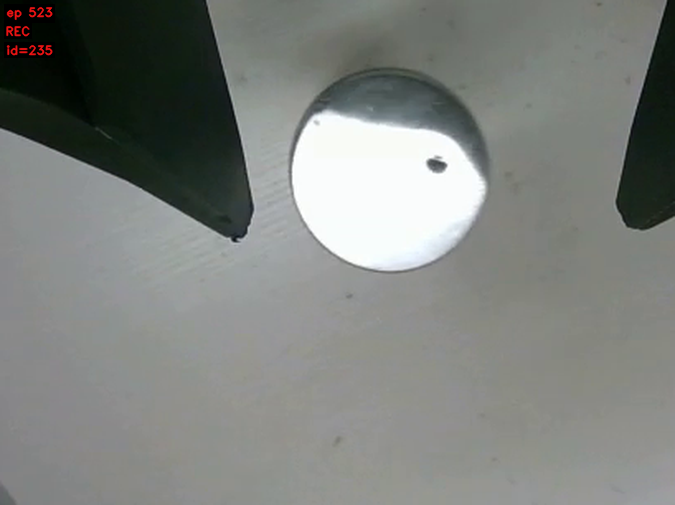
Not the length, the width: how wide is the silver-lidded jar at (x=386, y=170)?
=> 0.058 m.
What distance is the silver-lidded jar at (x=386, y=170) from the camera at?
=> 0.184 m.
